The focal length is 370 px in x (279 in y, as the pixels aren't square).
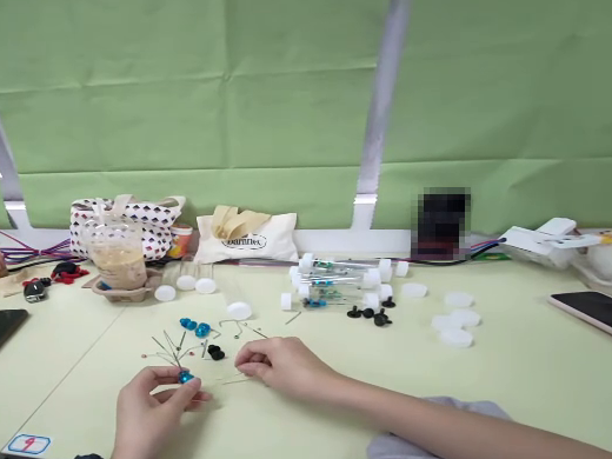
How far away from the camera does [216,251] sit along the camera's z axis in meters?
0.73

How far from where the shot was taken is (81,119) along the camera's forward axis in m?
0.68

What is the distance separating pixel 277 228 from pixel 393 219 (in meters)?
0.22

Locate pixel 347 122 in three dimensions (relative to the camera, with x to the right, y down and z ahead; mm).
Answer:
(57, -226, 716)

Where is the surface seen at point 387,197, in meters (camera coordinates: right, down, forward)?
(0.141, -0.071, 0.779)

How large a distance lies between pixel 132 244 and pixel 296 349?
369 millimetres

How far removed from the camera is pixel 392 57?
73.2 cm

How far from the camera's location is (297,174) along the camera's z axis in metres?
0.75

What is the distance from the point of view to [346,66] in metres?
0.69

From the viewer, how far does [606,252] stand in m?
0.68

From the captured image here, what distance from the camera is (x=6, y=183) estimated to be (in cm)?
78.5

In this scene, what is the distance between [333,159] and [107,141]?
1.380 feet

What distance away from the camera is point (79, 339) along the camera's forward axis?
0.45 m

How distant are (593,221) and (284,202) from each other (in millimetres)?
536

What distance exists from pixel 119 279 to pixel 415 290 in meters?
0.47

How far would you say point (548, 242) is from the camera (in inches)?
26.86

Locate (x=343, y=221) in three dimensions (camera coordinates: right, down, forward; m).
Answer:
(0.066, -0.017, 0.782)
